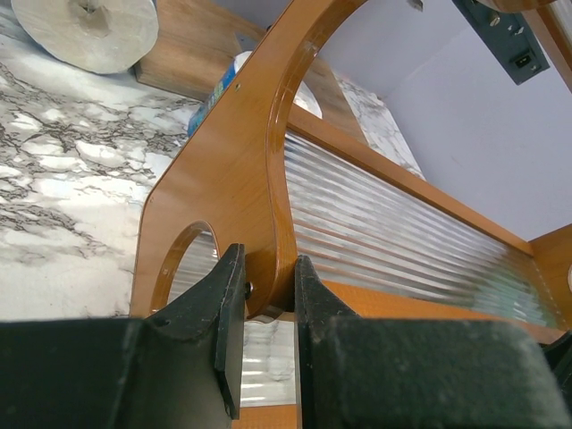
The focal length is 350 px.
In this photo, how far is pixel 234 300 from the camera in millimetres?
110

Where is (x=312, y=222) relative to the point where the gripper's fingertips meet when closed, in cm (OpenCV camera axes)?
(2.3, -1.6, 9.1)

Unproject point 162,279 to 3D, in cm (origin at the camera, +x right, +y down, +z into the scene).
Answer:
(-8.1, 3.9, 22.3)

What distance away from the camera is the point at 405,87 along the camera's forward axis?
91.4cm

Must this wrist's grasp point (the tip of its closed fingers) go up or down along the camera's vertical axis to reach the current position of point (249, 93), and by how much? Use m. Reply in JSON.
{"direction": "up", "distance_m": 0.082}

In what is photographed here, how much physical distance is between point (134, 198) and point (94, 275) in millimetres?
79

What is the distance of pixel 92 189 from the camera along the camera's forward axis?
284mm

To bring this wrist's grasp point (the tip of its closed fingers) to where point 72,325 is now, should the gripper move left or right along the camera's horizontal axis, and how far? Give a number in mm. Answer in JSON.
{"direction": "left", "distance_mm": 17}

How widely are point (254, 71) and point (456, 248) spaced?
282mm

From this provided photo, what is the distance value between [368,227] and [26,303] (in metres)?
0.243

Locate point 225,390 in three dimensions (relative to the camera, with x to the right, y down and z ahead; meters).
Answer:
(-0.018, 0.049, 0.099)

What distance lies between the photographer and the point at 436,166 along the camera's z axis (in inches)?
33.24

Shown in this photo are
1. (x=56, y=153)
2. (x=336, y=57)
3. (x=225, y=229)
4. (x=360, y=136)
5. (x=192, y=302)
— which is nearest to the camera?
(x=192, y=302)

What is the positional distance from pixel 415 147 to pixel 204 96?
0.629 meters

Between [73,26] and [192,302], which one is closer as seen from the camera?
[192,302]

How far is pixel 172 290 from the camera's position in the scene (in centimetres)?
22.9

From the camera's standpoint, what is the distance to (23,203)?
246mm

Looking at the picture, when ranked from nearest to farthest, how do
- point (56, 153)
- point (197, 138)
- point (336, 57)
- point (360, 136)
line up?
point (197, 138)
point (56, 153)
point (360, 136)
point (336, 57)

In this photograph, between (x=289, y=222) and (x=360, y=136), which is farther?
(x=360, y=136)

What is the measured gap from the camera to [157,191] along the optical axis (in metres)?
0.247

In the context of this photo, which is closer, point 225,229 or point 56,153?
point 225,229

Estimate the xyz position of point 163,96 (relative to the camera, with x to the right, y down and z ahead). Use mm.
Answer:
(-141, -138, 391)

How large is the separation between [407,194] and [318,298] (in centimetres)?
27.2

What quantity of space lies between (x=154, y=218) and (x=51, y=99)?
0.160m

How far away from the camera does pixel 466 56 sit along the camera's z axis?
0.803 meters

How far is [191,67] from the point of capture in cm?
43.0

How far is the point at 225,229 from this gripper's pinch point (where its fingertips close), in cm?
3.1
